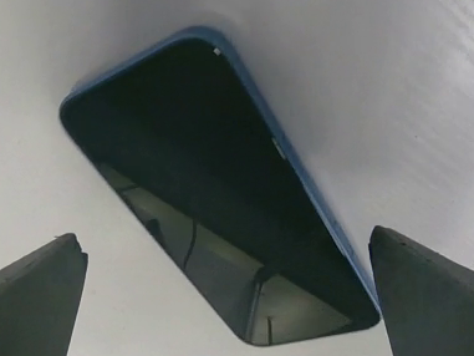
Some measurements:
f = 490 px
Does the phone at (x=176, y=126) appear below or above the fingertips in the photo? above
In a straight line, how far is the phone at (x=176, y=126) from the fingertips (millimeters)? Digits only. 43
